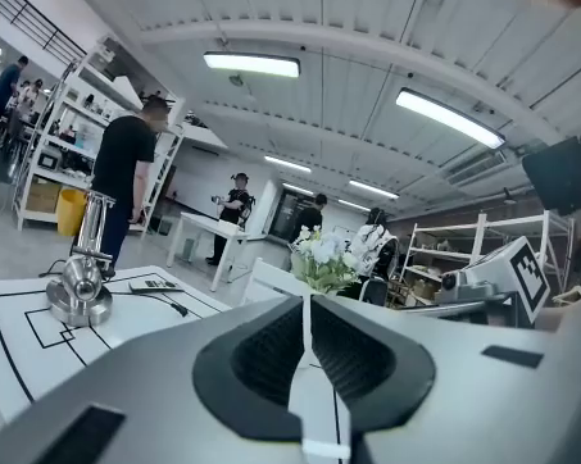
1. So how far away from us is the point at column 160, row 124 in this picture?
112 centimeters
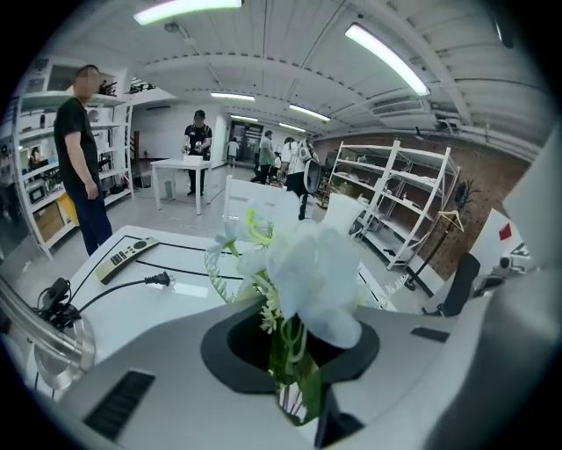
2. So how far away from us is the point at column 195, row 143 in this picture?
186 centimeters
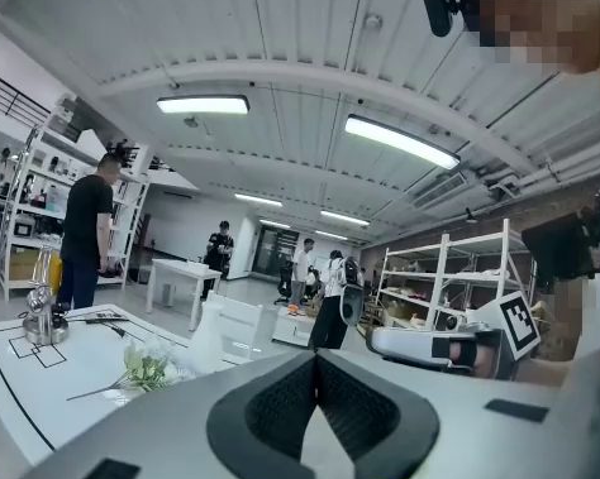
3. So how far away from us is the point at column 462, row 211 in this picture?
248 centimeters
